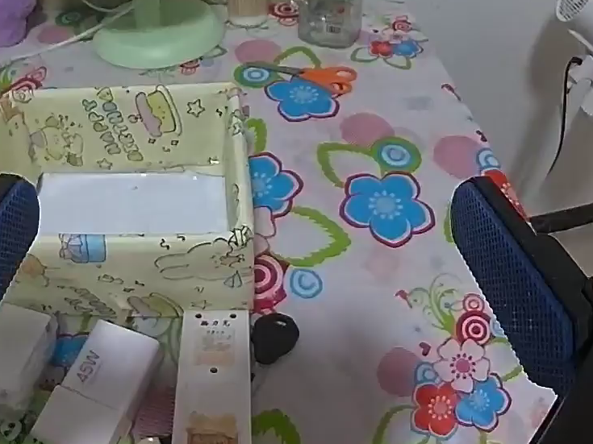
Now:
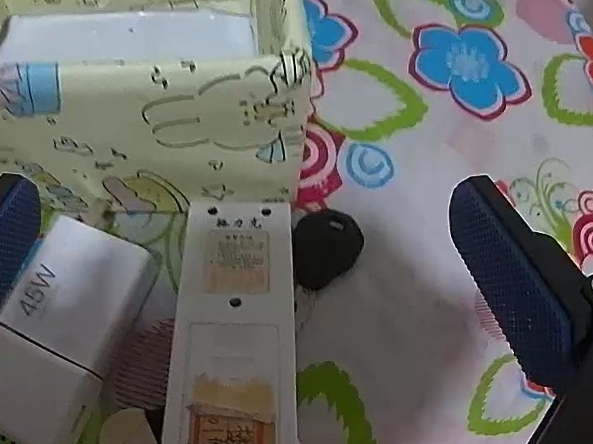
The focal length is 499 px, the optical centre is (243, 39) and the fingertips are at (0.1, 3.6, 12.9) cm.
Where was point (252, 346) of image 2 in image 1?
[223, 395]
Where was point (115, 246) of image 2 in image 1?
[137, 338]
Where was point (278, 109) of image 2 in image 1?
[235, 259]
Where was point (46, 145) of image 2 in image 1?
[93, 278]
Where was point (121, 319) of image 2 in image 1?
[142, 383]
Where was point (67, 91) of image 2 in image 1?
[110, 251]
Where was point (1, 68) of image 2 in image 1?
[69, 238]
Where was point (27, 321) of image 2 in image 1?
[82, 385]
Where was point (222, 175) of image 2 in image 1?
[203, 295]
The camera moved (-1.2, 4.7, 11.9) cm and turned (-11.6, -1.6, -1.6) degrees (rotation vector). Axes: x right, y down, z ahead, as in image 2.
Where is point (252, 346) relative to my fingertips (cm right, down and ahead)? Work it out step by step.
Match in image 1: (223, 395)
Lens distortion: too large to triangulate
Estimated depth ≈ 15.0 cm
Right of the camera ≈ 0.3 cm
Down from the camera ≈ 10.7 cm
Offset = (right, down, depth) - fingertips = (0.3, 10.7, 15.0) - (0.1, 3.6, 12.9) = (0.2, 7.1, 2.1) cm
Between the fingers? no
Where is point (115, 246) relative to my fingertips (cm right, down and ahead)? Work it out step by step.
Match in image 1: (137, 338)
Lens distortion: too large to triangulate
Estimated depth ≈ 18.4 cm
Right of the camera ≈ -5.1 cm
Down from the camera ≈ 8.4 cm
Offset = (right, down, depth) - fingertips = (-5.1, 8.4, 18.4) - (0.1, 3.6, 12.9) = (-5.2, 4.8, 5.5) cm
Between the fingers? no
